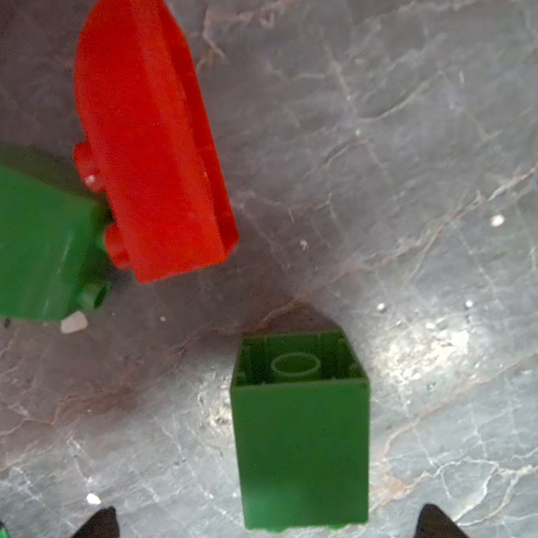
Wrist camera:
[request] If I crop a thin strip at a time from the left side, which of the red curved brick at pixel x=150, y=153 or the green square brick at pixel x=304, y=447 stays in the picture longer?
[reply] the green square brick
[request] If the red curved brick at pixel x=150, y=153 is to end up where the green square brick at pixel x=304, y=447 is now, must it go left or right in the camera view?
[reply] right
